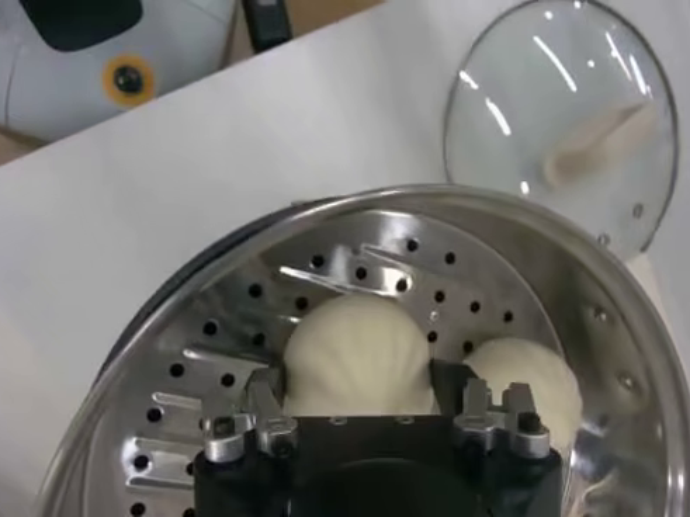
Which is closer to where the photo was taken from, point (122, 398) or point (186, 106)? Use a full sentence.
Depth-wise, of point (122, 398) and point (186, 106), the nearer is point (122, 398).
Can you tell how far point (526, 353) is from the camera? I need it in cm. Use a full sentence.
Along the camera's viewing axis, point (526, 353) is 24.8 centimeters out.
farther from camera: point (177, 426) or point (302, 180)? Use a full sentence.
Given point (177, 426) and point (302, 180), the farther one from the lens is point (302, 180).
how much behind point (177, 333) is point (602, 455)
I need it in cm. Use a full sentence.
Point (602, 455) is more remote from the camera than point (177, 333) by 5.4 centimeters.
Can you estimate how far point (302, 180) is from point (177, 333)? I need it in cm. Use a full sentence.
The 3D distance between point (177, 333) and point (302, 180) comes to 20.5 centimeters.
